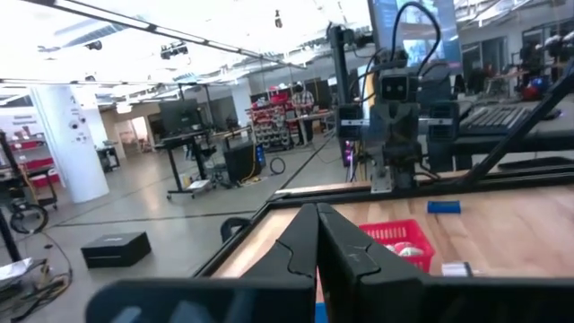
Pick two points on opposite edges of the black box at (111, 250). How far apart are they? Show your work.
Real size ≈ 61.7 cm
Endpoints: (82, 252), (150, 248)
Size in the image = √((150 − 82)² + (252 − 248)²) = 68 px
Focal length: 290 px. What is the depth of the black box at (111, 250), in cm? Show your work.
Distance from the camera = focal length × real size / size in the image = 290 × 61.7 / 68 = 263.1 cm
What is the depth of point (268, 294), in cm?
3.5
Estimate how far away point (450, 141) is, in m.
0.460
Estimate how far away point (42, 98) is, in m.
4.422
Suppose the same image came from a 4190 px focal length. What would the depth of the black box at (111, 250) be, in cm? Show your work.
Distance from the camera = focal length × real size / size in the image = 4190 × 61.7 / 68 = 3801.8 cm
